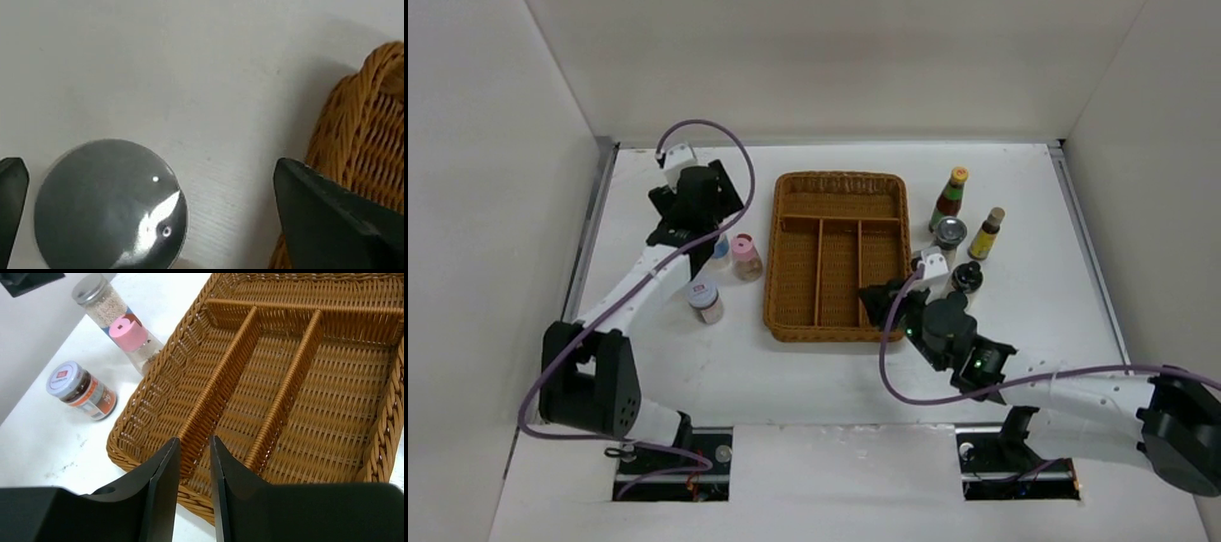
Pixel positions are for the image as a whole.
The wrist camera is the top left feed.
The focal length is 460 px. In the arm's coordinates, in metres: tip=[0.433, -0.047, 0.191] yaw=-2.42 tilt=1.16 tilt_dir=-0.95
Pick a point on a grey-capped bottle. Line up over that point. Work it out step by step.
Grey-capped bottle: at (110, 216)
Spot straight below the gripper: (135, 180)
Error right in the image ≈ -0.009 m
Error up in the image ≈ -0.013 m
Image right, in the arm's axes = (cos(yaw), sin(yaw)) = (cos(-2.42), sin(-2.42)) = (-0.751, -0.661)
Image up, in the arm's axes = (-sin(yaw), cos(yaw)) = (0.661, -0.751)
Move = error right · image right + error up · image up = -0.009 · (-0.751, -0.661) + (-0.013) · (0.661, -0.751) = (-0.002, 0.016) m
New position = tip + move = (0.433, -0.047) + (-0.002, 0.016) = (0.431, -0.031) m
Length of the move = √((-0.002)² + 0.016²) = 0.016 m
Lined up before moving (within 0.02 m)? 0.016 < 0.02, so yes
